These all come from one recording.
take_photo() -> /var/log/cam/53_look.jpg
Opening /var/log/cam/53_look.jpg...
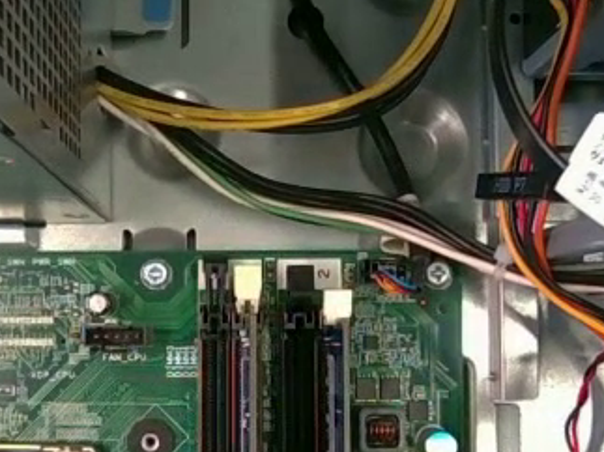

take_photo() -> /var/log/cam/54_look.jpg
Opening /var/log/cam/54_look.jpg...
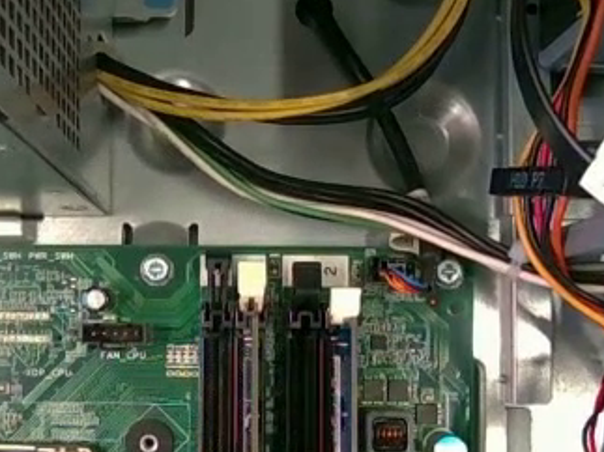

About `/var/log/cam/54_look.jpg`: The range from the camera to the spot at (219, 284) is 17.1 centimeters.
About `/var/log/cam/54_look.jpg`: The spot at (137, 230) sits 19.3 centimeters from the camera.
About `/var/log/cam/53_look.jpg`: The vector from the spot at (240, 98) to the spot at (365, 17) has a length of 4.1 centimeters.
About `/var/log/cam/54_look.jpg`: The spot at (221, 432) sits 16.1 centimeters from the camera.
